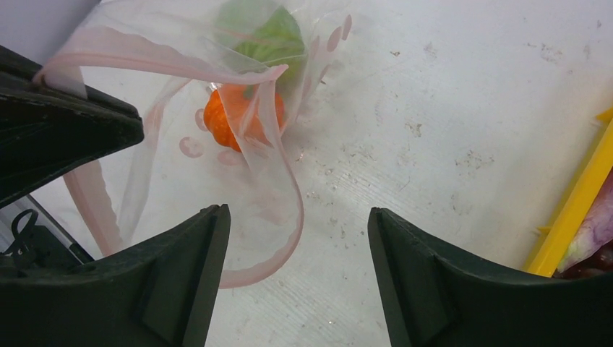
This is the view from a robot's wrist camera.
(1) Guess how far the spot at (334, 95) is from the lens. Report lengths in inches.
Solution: Its depth is about 14.7 inches.
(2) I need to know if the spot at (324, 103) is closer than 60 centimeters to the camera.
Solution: yep
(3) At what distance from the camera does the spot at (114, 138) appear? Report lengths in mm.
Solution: Estimated at 134 millimeters.
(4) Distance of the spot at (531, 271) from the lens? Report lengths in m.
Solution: Its depth is about 0.243 meters.
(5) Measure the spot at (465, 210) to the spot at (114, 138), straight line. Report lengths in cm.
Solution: About 31.0 centimeters apart.
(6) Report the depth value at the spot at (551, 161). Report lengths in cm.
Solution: Somewhere near 30.8 centimeters.
